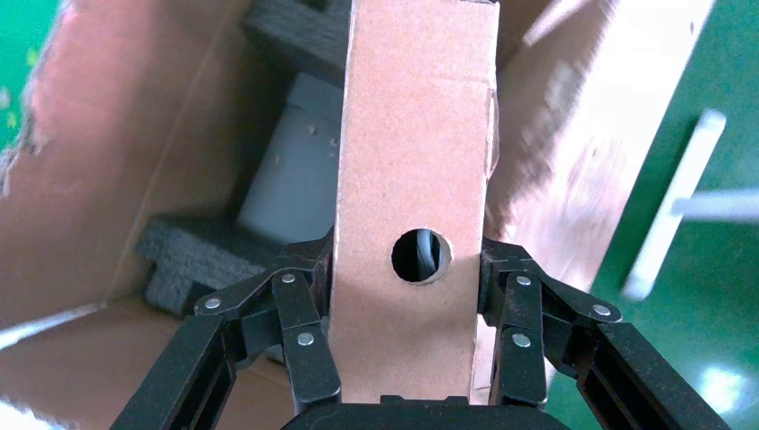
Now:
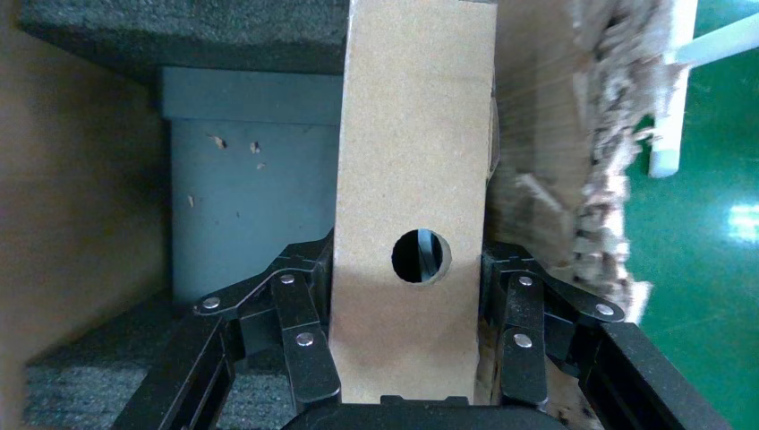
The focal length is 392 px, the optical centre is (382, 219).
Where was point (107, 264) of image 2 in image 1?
[212, 177]
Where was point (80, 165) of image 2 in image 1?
[228, 110]
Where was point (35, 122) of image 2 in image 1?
[223, 77]
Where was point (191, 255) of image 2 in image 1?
[259, 196]
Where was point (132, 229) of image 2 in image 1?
[233, 162]
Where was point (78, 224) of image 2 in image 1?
[211, 145]
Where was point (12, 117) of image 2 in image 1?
[215, 70]
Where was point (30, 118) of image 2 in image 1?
[222, 74]
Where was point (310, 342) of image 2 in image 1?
on the gripper
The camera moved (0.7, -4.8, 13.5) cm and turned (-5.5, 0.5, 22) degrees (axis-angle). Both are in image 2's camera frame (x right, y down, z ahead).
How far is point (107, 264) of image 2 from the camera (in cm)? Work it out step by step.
In image 1: (212, 177)
Lens distortion: small
Corrected for the turn = (212, 177) rotated by (5.5, -0.5, -22) degrees = (196, 208)
Parallax in x = 196 - 107 = 89 px
Pixels from centre = 196 - 382 = -186 px
Depth = (focal length × move right - pixels from centre × move ahead) / parallax = (392 × 0.7 - (-186) × 13.5) / 89 = (274.4 - (-2511)) / 89 = 2785.4 / 89 = 31.3 cm
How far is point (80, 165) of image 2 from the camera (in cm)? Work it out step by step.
In image 1: (228, 110)
Lens distortion: small
Corrected for the turn = (228, 110) rotated by (5.5, -0.5, -22) degrees = (183, 138)
Parallax in x = 183 - 80 = 103 px
Pixels from centre = 183 - 382 = -199 px
Depth = (focal length × move right - pixels from centre × move ahead) / parallax = (392 × 0.7 - (-199) × 13.5) / 103 = (274.4 - (-2686.5)) / 103 = 2960.9 / 103 = 28.7 cm
